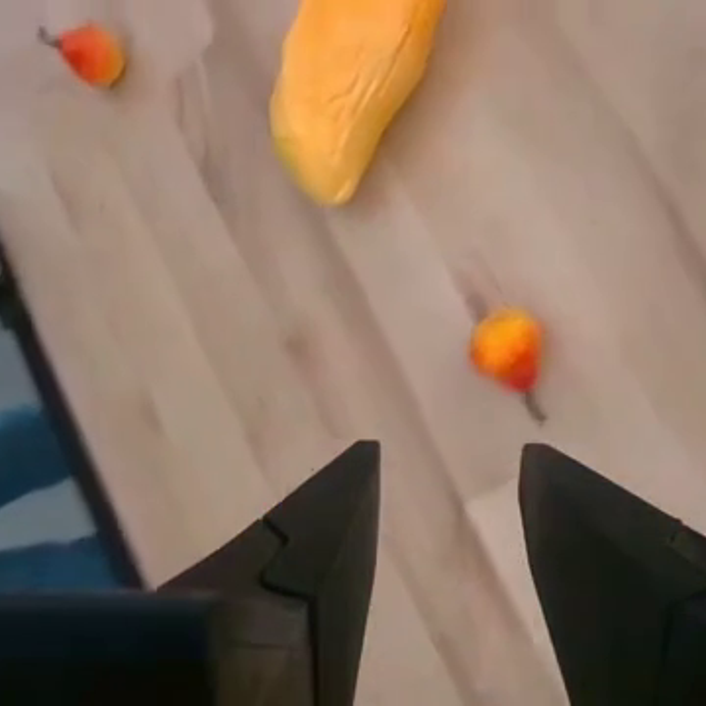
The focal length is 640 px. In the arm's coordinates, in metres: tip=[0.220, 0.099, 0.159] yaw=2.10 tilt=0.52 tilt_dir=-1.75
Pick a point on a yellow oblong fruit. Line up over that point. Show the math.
Yellow oblong fruit: pixel (357, 42)
Spot straight below the gripper: (591, 390)
Offset right in the picture ≈ -0.084 m
Offset up in the picture ≈ 0.138 m
Picture right, in the arm's axes = (cos(yaw), sin(yaw)) = (cos(2.10), sin(2.10)) = (-0.505, 0.863)
Picture up, in the arm's axes = (-sin(yaw), cos(yaw)) = (-0.863, -0.505)
Move = offset right × picture right + offset up × picture up = -0.084 × (-0.505, 0.863) + 0.138 × (-0.863, -0.505) = (-0.077, -0.142) m
Target = tip + move = (0.220, 0.099) + (-0.077, -0.142) = (0.143, -0.043) m
Length of the move = √((-0.077)² + (-0.142)²) = 0.162 m
Lined up to begin with (within 0.02 m)? 0.162 ≥ 0.02, so no
